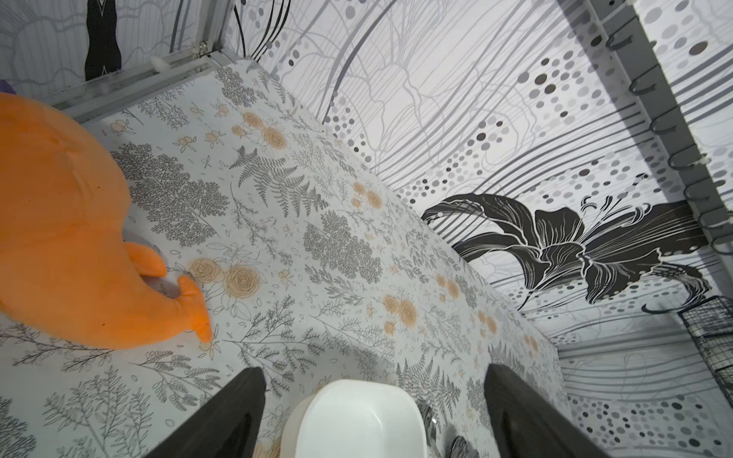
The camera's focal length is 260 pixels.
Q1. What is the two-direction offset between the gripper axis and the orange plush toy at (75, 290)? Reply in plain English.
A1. It's 20.9 cm to the left and 2.9 cm down in the gripper's frame.

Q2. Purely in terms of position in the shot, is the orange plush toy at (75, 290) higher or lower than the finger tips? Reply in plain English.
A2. In the shot, the orange plush toy at (75, 290) appears higher than the finger tips.

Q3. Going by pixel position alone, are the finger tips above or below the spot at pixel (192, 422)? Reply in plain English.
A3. In the image, the finger tips are above the spot at pixel (192, 422).

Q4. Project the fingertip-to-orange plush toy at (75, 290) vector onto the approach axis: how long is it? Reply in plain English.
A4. 8.2 cm along the approach axis.

